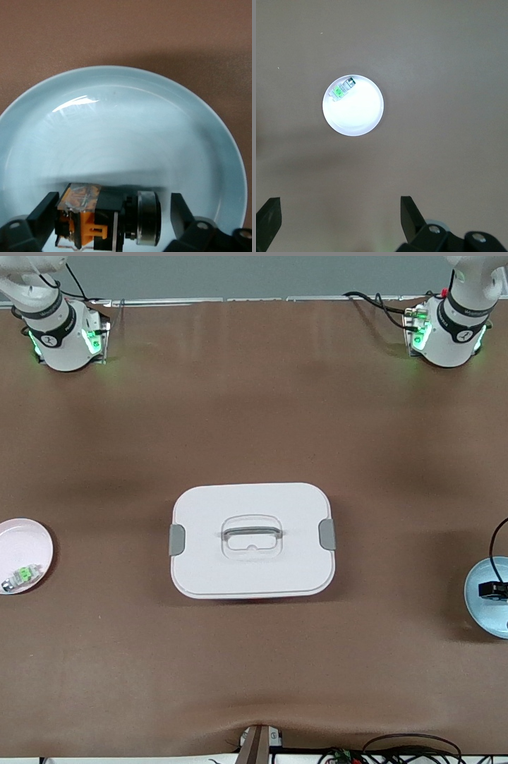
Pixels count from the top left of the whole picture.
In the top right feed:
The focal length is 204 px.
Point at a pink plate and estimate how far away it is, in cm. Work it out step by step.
Position in the image: (358, 113)
Edge pixels: (353, 74), (353, 136)
Size in pixels = 136 − 74 = 62 px
Physical size ≈ 18.6 cm
Depth = focal length × physical size / size in pixels = 204 × 18.6 / 62 = 61.2 cm
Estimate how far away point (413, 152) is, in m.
0.649
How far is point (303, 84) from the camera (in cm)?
62.6
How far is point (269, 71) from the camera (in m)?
0.622
